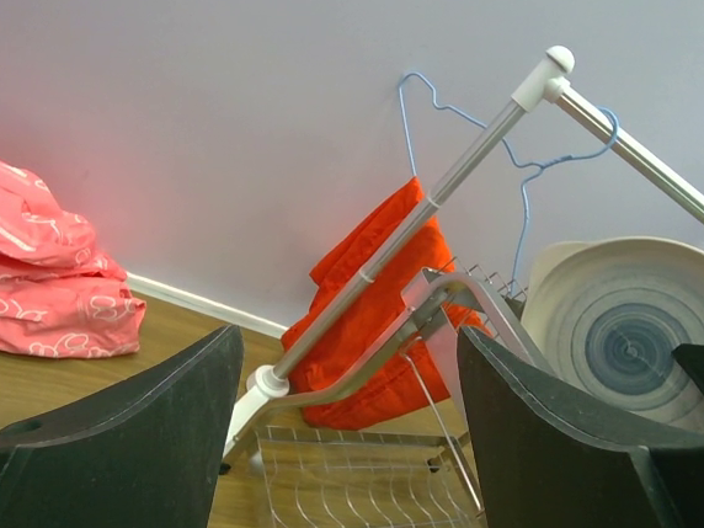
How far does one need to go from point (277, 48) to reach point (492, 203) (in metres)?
0.401

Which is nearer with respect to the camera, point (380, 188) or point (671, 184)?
point (671, 184)

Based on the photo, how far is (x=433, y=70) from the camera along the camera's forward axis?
62.5cm

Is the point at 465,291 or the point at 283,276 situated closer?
the point at 465,291

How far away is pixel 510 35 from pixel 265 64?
311 mm

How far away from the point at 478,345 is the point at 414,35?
560 millimetres

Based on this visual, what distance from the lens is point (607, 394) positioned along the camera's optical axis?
0.387 m

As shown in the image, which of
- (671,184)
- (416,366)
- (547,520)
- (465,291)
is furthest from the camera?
(416,366)

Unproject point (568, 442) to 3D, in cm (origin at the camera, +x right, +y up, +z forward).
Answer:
(3.1, -2.6, 6.7)

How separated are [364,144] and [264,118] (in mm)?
140

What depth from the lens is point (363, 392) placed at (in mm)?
621

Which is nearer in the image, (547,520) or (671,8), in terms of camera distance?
(547,520)

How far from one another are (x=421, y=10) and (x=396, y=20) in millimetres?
31

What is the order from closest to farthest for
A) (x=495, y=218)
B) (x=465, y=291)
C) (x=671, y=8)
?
(x=465, y=291) < (x=671, y=8) < (x=495, y=218)

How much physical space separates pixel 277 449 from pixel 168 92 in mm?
478

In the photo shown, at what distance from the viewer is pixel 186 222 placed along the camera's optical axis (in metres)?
0.703

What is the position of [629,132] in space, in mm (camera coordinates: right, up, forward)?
(427, 203, 727)

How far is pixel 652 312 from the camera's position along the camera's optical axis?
372mm

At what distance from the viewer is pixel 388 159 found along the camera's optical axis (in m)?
0.694

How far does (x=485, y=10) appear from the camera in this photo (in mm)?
587

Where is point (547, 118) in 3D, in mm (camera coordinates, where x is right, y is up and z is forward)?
(282, 210, 691)

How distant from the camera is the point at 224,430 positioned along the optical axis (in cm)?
13.3

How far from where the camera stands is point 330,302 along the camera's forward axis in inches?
26.37
